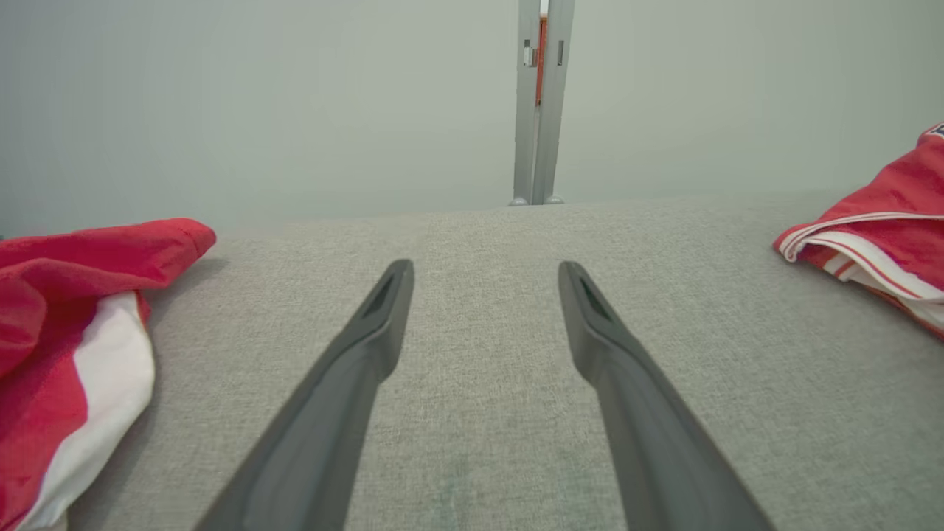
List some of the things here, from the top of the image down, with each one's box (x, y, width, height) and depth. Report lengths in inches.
1. metal post: [531, 0, 44, 205], 22.5 in
2. metal post: [510, 0, 30, 206], 21.3 in

